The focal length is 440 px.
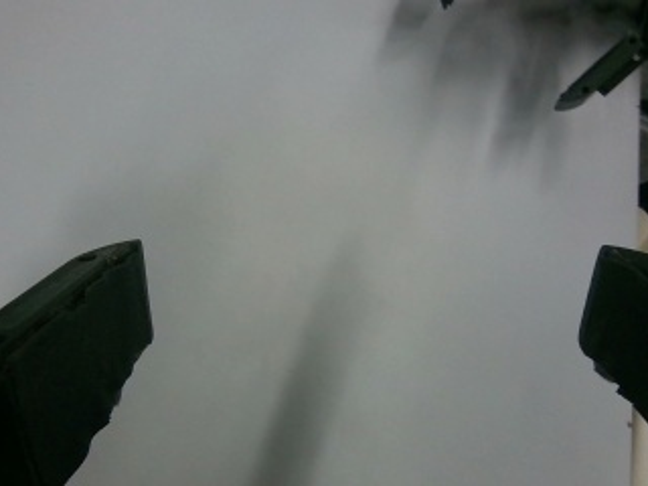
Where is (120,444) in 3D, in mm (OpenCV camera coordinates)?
(-75, 74, 160)

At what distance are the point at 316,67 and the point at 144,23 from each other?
0.317ft

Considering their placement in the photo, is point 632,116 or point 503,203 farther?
point 632,116

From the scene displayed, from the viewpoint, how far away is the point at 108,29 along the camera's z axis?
0.232 meters

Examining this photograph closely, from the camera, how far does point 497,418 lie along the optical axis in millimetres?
190

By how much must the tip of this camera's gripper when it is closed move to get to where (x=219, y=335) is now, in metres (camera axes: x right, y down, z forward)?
(-0.053, 0.031, 0.069)

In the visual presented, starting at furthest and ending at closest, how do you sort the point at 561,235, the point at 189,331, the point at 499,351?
the point at 561,235, the point at 499,351, the point at 189,331

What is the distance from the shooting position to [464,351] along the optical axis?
19.9cm

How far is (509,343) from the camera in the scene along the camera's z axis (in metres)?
0.204

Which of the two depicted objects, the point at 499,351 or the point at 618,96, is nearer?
the point at 499,351

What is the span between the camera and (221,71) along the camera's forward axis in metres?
0.235

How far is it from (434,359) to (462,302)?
32mm

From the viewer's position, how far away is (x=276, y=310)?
190mm

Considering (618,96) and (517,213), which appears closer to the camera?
(517,213)

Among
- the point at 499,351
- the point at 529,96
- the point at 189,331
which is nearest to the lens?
the point at 189,331

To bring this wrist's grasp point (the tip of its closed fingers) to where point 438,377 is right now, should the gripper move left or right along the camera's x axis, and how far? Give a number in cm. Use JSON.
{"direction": "right", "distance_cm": 4.0}

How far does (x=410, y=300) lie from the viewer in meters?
0.203

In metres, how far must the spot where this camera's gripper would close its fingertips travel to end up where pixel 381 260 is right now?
0.097

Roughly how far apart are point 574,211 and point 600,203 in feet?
0.066

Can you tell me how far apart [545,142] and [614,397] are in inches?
5.60

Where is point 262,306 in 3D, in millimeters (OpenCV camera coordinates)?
(-27, 28, 190)

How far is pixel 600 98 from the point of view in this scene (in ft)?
0.925

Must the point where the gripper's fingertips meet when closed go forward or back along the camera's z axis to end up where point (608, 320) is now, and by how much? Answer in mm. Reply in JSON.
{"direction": "back", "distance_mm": 32}

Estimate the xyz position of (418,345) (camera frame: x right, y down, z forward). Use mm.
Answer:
(42, 46, 196)

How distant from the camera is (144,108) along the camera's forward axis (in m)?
0.218

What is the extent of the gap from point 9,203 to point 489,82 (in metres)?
0.263

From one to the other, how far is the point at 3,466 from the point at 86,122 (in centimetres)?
18.8
